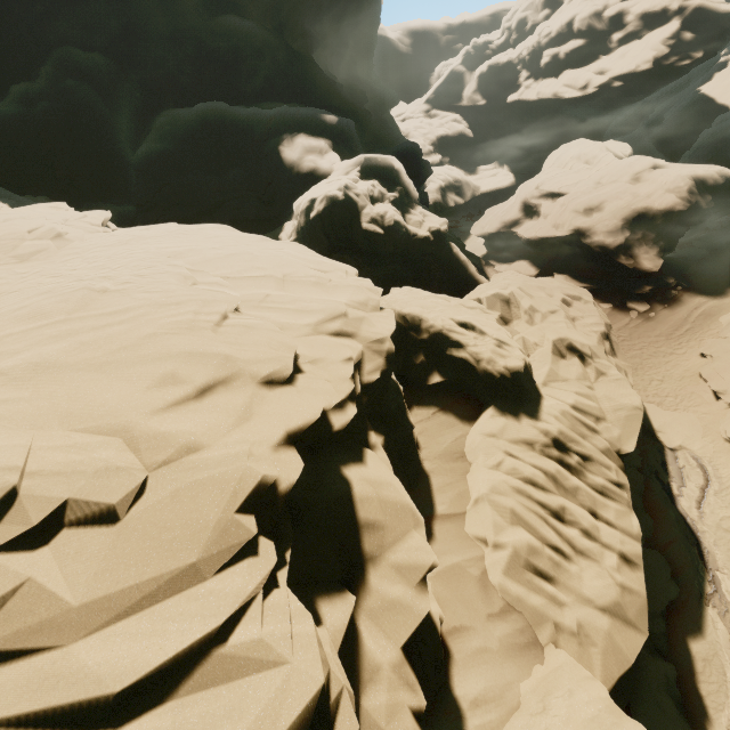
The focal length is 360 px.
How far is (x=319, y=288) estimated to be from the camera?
11633 mm

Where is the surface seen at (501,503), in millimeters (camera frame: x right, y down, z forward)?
(3717, 3779, 9953)

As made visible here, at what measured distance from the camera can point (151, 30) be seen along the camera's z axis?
2709cm

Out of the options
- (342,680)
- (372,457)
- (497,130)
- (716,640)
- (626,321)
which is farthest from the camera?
(497,130)

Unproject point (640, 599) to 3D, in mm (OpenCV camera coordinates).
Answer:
(7258, 6176, 9617)

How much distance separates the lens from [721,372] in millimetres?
17469

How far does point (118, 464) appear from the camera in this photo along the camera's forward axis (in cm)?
498

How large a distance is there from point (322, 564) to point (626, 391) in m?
13.5

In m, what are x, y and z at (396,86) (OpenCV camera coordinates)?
(6.37, -56.64, 74.12)

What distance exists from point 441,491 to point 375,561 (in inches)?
165

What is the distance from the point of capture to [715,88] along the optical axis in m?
53.5

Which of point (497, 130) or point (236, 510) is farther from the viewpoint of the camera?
point (497, 130)

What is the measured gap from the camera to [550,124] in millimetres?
46812

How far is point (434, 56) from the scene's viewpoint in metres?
74.6

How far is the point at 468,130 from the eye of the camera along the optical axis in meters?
52.8

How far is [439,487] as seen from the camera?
10.4 meters

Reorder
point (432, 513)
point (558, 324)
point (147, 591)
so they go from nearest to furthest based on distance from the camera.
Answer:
point (147, 591) < point (432, 513) < point (558, 324)

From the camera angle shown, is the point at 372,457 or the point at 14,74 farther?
the point at 14,74

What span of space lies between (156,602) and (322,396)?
158 inches

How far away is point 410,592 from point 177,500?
4.35 m

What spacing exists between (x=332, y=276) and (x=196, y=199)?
647 inches

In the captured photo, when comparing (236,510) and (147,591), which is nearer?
(147,591)

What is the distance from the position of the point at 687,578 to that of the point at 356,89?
141ft
